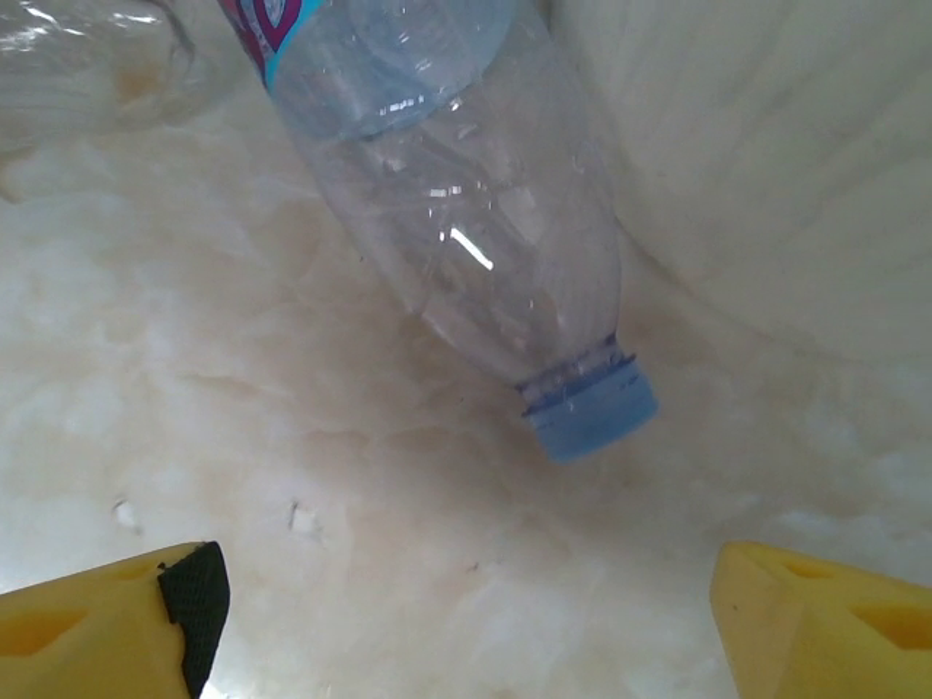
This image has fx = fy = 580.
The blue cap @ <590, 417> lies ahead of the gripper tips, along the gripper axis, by 4.5 cm.
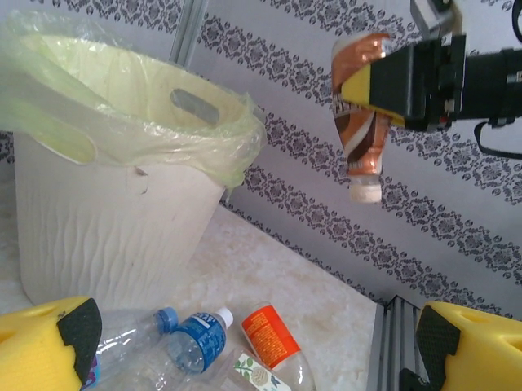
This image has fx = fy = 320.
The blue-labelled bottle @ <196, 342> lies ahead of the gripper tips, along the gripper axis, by 19.7 cm.
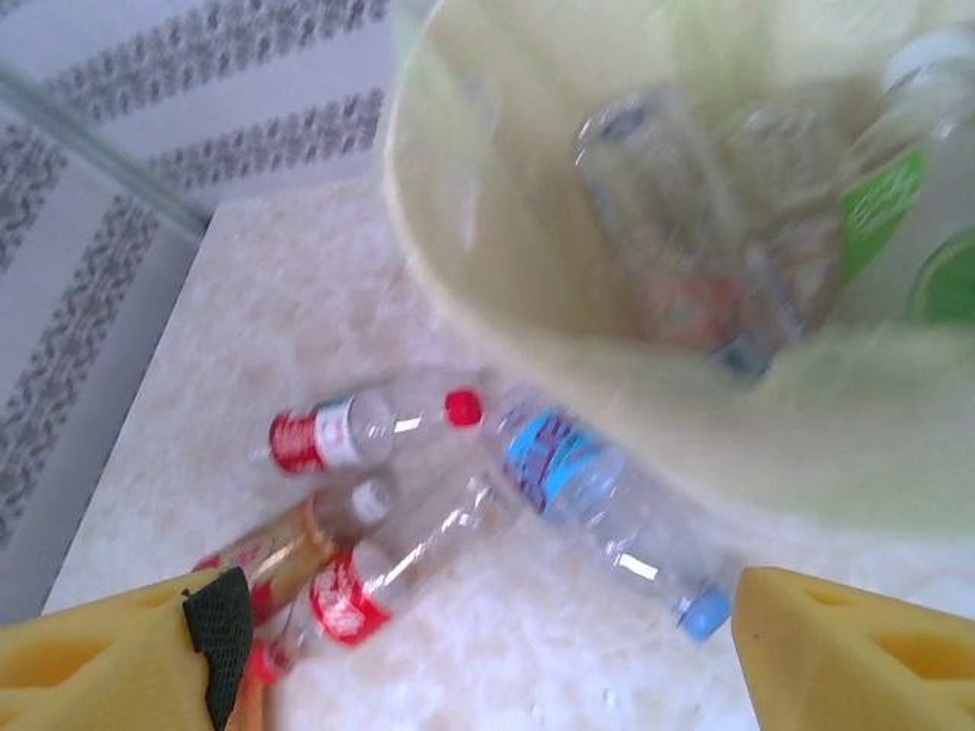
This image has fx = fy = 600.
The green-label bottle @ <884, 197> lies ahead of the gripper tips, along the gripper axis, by 16.1 cm.
